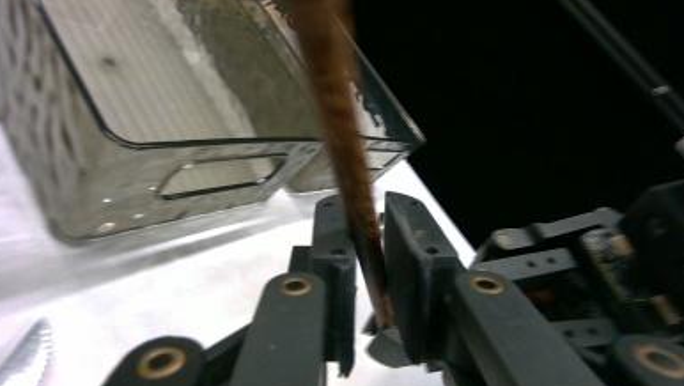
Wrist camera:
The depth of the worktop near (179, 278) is 210 mm.
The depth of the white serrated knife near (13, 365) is 141 mm.
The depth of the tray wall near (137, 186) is 169 mm.
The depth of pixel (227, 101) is 324 mm.
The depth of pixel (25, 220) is 173 mm.
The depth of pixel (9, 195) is 175 mm.
